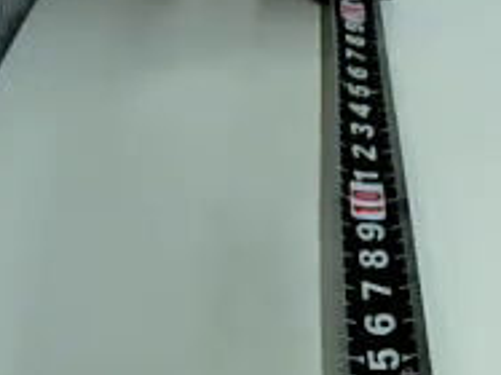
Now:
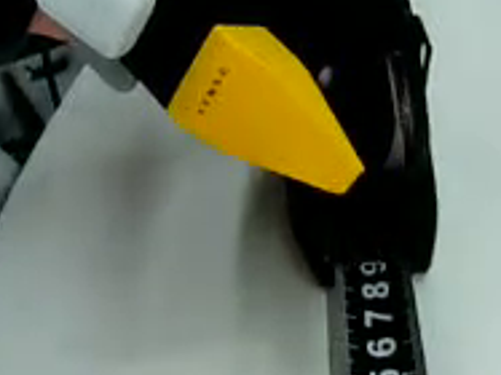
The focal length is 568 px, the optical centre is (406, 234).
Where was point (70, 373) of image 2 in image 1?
[115, 70]
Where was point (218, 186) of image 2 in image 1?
out of view
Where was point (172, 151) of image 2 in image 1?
out of view
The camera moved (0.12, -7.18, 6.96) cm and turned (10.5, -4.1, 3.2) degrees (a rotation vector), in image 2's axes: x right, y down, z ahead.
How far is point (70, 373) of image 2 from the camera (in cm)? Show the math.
Match in image 1: (115, 70)
Lens distortion: too large to triangulate
Depth ≈ 16.7 cm
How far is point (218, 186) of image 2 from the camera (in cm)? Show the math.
Match in image 1: out of view, so can't triangulate
Depth ≈ 22.4 cm
